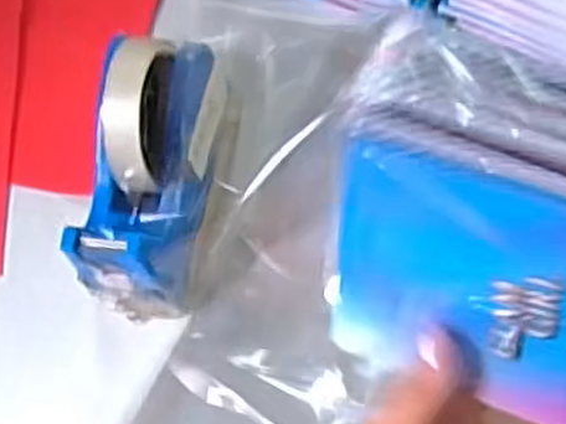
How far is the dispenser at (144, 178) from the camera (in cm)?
50.0
